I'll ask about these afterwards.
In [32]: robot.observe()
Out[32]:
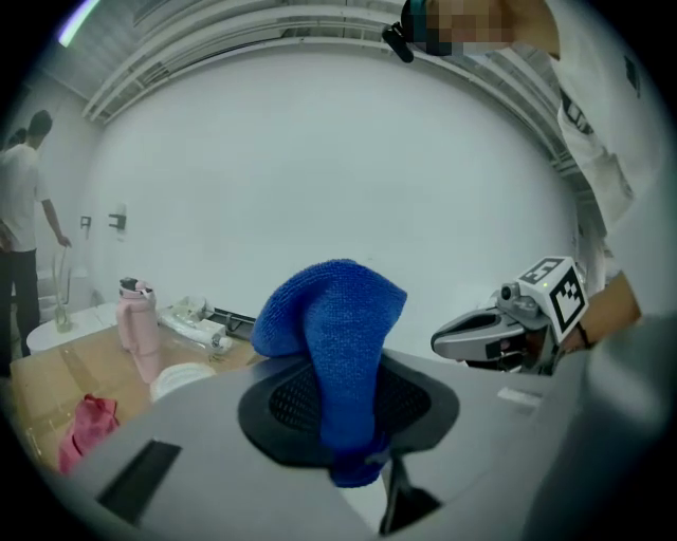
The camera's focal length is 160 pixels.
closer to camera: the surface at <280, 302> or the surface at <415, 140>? The surface at <280, 302>.
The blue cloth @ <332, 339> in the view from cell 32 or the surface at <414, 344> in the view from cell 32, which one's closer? The blue cloth @ <332, 339> in the view from cell 32.
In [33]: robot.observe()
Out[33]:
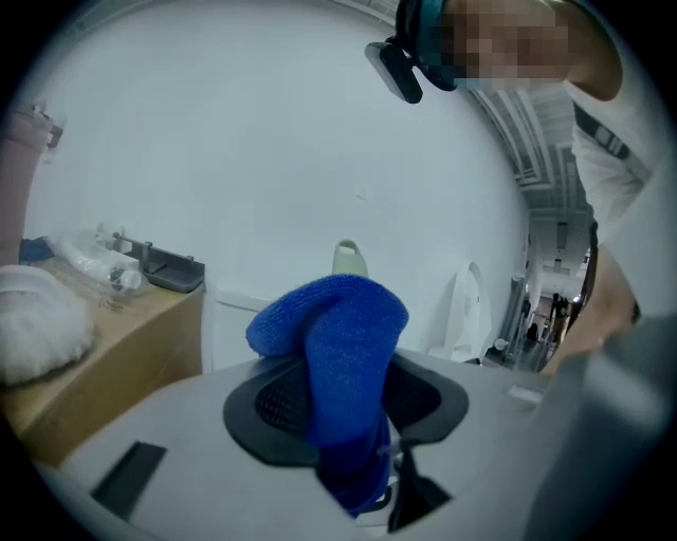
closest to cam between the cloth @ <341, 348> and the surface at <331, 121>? The cloth @ <341, 348>.
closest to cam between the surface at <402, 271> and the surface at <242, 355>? The surface at <242, 355>.
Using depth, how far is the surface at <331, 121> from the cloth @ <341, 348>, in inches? Approximately 27.1 inches.
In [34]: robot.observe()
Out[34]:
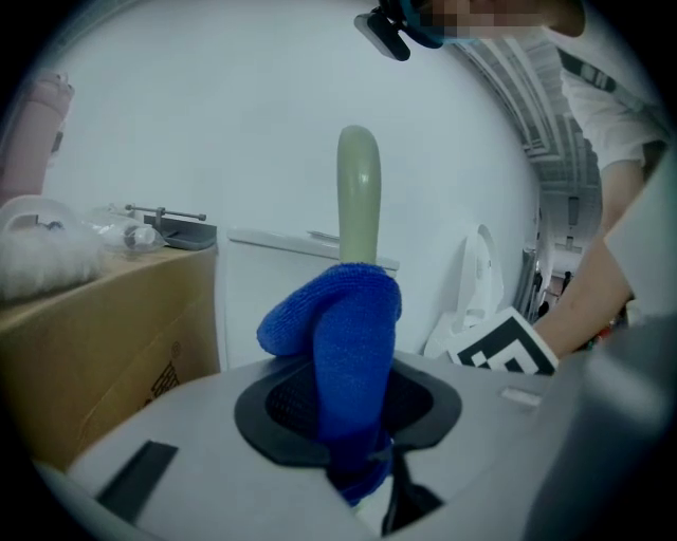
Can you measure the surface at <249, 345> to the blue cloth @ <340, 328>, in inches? Approximately 13.0 inches.
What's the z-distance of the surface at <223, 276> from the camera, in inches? Approximately 16.9 inches.
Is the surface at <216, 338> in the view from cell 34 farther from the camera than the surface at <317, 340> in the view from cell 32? Yes.
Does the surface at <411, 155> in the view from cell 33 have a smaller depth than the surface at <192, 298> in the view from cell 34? No.
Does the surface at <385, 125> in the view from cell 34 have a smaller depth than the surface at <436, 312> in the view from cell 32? Yes.
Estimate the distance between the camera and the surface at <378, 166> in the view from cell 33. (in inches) Approximately 21.1 inches.
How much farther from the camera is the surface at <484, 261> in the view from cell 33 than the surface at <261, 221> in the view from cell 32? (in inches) 11.5 inches.
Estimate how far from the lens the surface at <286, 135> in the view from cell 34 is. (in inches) Approximately 15.9 inches.
